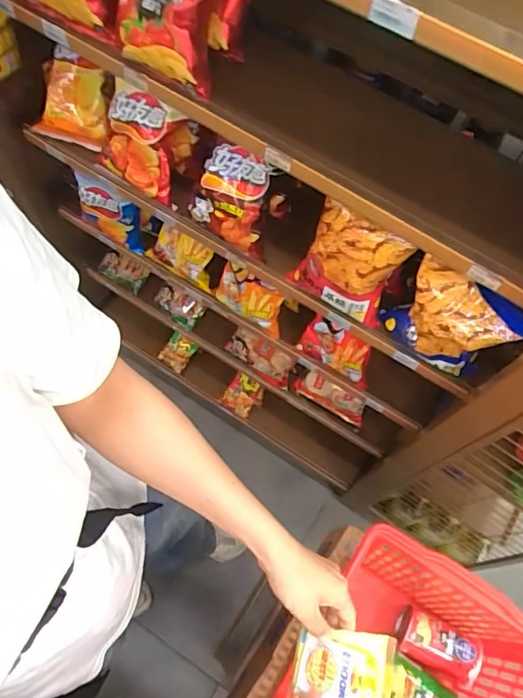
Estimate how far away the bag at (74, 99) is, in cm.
91.8
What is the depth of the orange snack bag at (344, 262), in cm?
77.6
